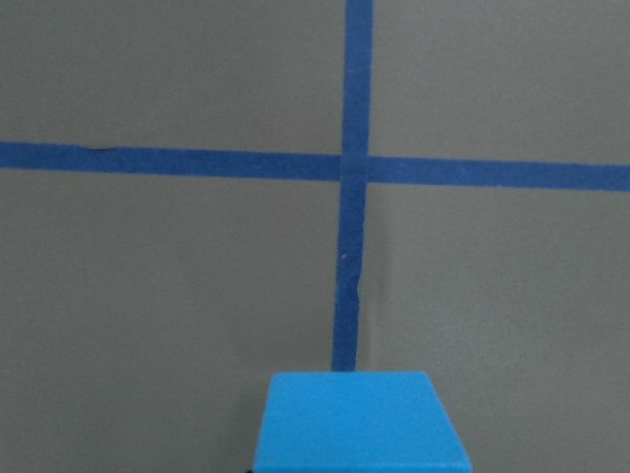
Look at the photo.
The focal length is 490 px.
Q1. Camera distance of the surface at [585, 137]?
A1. roughly 18.4 cm

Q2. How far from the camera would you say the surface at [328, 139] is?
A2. roughly 18.2 cm

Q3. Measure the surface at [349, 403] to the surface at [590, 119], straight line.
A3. roughly 13.8 cm

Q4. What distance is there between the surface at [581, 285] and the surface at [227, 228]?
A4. roughly 14.2 cm

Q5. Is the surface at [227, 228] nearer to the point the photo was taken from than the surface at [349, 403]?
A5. no

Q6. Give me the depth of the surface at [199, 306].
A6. roughly 19.2 cm

